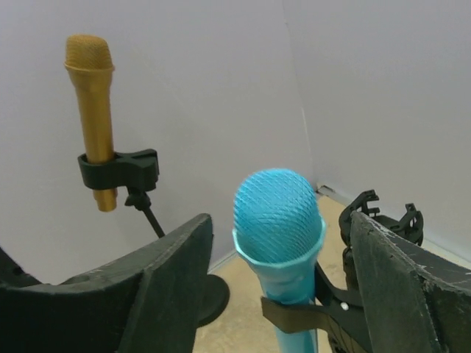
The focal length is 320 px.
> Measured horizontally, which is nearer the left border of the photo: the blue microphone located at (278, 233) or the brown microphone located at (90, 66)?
the brown microphone
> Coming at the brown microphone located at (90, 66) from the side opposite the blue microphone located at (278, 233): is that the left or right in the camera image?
left
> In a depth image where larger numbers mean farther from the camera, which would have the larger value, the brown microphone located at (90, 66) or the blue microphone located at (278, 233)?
the brown microphone
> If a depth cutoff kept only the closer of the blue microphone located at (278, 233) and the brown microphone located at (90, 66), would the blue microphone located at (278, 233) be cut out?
no
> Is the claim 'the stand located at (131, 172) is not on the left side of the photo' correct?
no
